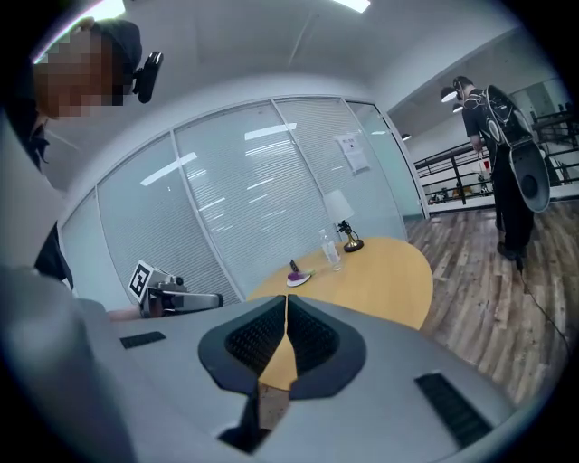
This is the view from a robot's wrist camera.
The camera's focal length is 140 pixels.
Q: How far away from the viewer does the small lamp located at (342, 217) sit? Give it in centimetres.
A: 75.8 cm.
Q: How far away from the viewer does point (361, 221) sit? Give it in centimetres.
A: 143.9 cm.
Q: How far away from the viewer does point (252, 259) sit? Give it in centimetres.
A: 111.7 cm.
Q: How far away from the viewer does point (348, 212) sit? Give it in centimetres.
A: 75.2 cm.
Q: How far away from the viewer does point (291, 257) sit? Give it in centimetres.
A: 120.5 cm.
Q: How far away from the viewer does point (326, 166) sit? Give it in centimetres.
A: 134.8 cm.
